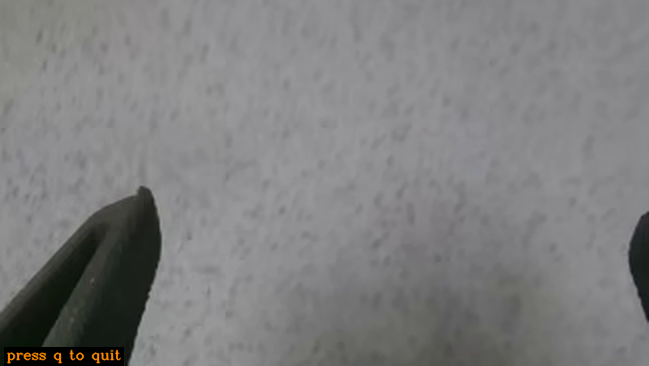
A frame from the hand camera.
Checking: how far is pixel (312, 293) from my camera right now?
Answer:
about 0.308 m
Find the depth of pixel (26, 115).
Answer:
about 0.355 m
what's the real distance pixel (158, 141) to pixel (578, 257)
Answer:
about 0.224 m
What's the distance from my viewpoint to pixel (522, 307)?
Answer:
about 0.306 m
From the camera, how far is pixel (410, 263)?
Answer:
about 0.317 m
